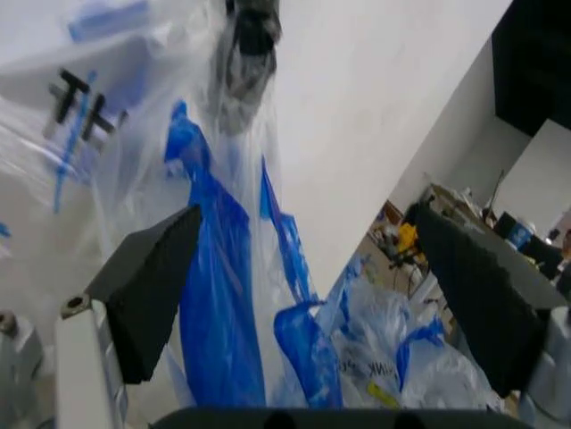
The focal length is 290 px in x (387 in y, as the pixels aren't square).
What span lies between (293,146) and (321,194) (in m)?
0.119

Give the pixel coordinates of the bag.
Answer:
[214, 295]

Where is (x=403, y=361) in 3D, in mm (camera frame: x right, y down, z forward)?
(337, 302, 804)

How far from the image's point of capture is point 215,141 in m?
0.264

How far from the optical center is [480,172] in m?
4.397

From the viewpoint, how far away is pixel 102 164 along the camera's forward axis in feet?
0.707

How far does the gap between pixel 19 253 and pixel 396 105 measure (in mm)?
508

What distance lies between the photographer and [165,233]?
0.332 ft

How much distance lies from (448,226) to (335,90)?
1.021 ft

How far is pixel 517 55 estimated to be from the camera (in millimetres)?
3754

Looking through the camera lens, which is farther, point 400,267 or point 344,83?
point 400,267

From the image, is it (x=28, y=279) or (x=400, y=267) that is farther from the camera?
(x=400, y=267)

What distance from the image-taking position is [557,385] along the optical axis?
0.070 m

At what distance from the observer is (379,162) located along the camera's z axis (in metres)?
0.554

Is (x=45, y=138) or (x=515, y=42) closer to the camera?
(x=45, y=138)

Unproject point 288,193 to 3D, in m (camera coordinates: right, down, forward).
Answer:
(0.008, -0.027, 0.432)

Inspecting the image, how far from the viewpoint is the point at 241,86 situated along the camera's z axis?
0.260m

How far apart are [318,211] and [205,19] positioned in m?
0.328
